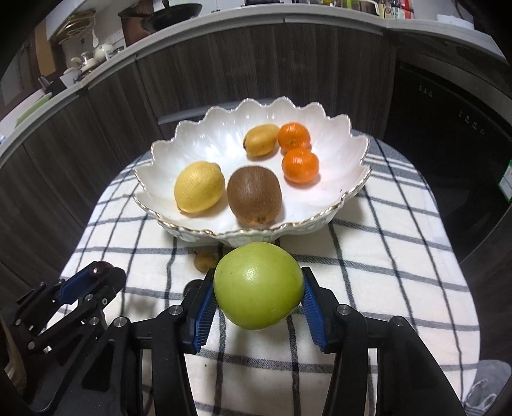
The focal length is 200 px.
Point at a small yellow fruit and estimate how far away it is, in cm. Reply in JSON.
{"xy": [261, 140], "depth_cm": 26.4}
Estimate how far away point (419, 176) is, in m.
0.240
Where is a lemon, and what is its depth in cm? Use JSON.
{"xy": [199, 186], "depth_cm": 19.6}
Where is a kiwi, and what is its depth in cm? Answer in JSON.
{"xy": [254, 194], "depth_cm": 18.0}
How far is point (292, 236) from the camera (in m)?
0.206
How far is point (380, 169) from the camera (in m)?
0.257
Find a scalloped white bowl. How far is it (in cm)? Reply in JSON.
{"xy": [205, 138], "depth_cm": 30.1}
